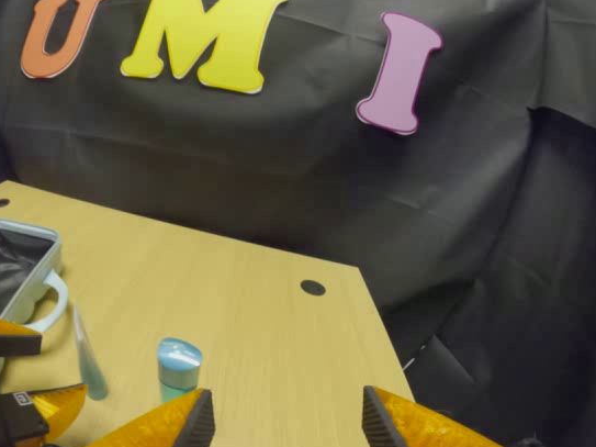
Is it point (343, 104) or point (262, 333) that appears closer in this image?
point (262, 333)

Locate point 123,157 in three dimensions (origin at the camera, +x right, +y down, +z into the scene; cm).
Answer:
(-40.9, -19.1, 78.0)

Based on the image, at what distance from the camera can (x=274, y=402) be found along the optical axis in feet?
1.37

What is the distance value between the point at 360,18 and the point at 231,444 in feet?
3.02

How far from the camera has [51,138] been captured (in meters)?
0.73

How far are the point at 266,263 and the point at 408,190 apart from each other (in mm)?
407

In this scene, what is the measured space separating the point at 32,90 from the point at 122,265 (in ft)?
1.93

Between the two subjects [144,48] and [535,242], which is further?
[535,242]

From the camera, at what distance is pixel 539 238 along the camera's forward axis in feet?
2.71

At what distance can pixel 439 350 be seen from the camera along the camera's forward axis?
1.03 meters

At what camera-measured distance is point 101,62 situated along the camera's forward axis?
27.08 inches

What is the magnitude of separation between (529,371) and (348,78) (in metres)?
0.94

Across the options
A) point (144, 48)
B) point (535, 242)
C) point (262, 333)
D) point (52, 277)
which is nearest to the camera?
point (52, 277)

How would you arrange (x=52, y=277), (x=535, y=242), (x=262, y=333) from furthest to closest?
(x=535, y=242) > (x=262, y=333) > (x=52, y=277)

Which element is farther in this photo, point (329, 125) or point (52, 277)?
point (329, 125)

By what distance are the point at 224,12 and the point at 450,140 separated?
63.2 cm

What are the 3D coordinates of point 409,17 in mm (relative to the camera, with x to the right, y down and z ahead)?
(268, -568, 702)

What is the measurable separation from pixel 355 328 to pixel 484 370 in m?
0.56

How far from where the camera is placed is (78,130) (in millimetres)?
747

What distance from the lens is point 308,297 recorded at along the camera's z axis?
704 mm

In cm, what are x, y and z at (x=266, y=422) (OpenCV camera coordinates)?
(-3.7, 27.5, 38.1)

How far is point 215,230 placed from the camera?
0.87 metres

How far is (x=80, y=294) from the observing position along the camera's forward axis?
0.50 metres
